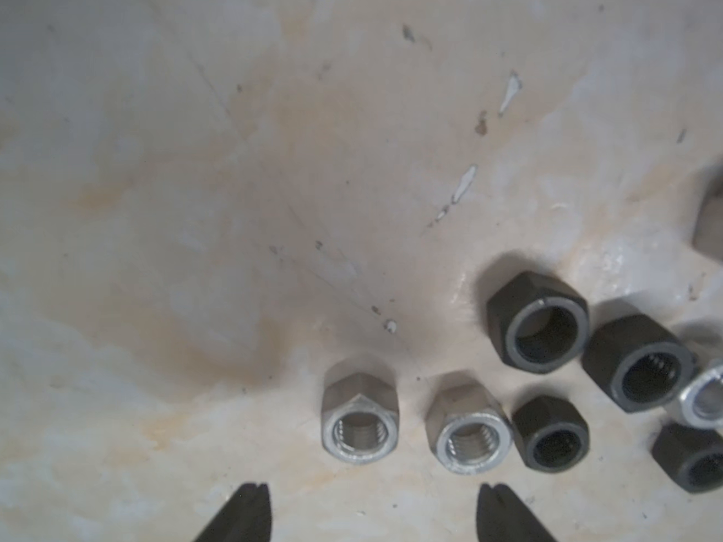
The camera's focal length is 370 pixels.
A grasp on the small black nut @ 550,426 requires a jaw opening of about 0.022 m.
